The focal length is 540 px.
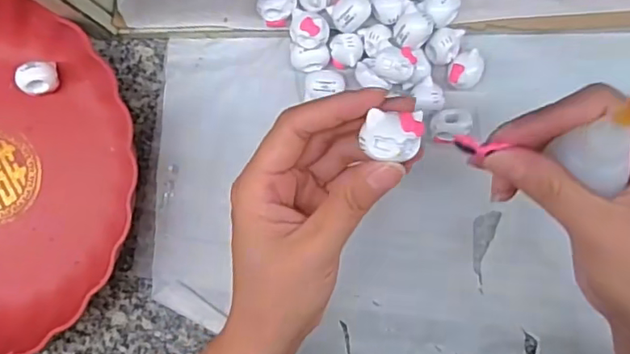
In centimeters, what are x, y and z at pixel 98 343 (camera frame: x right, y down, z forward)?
(-15.0, 11.6, 37.4)

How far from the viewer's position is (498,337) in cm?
34.6

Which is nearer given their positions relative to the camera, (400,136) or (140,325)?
(400,136)

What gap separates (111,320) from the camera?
1.226 ft

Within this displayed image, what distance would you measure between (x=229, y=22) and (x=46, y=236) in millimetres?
197

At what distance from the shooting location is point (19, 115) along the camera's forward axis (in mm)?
379

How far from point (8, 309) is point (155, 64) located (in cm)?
20.0

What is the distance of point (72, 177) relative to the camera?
1.234 ft

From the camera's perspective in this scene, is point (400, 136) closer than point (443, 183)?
Yes

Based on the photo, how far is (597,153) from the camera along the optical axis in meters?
0.194

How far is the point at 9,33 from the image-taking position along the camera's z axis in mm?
373

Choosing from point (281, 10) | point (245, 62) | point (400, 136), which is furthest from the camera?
point (245, 62)

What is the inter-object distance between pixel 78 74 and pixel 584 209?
1.059ft

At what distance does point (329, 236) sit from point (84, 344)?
24.0cm

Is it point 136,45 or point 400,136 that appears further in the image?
point 136,45

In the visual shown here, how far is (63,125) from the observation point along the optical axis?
37.6cm

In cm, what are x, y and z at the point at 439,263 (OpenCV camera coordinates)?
(8.1, 5.7, 35.1)

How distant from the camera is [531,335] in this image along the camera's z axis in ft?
1.132

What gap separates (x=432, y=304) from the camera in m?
0.351

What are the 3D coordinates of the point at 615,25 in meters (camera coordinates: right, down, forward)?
(0.186, -0.094, 0.334)

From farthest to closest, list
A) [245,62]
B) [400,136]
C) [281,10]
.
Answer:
[245,62] → [281,10] → [400,136]

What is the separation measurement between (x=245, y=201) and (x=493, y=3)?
0.219m

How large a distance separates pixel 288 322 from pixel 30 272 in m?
0.236
